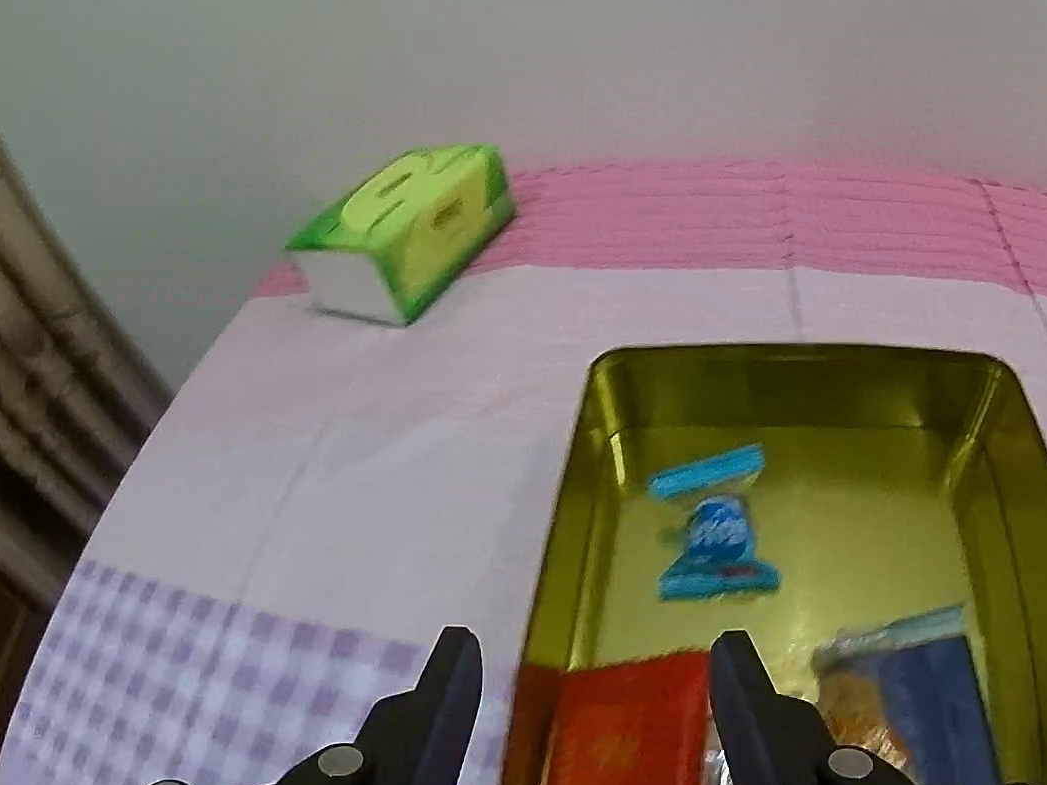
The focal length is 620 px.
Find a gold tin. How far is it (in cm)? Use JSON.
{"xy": [908, 489], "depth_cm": 23.6}
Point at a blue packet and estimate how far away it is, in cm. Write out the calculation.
Pixel: (719, 562)
Opposite edges: (706, 458), (720, 594)
Span in pixels = sqrt((720 - 706)^2 + (594 - 458)^2) = 137 px
Actual span: about 5.2 cm
Depth = focal length * actual span / span in pixels = 620 * 5.2 / 137 = 23.5 cm
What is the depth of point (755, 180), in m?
0.404
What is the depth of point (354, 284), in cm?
35.8
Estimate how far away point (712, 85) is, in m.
0.381
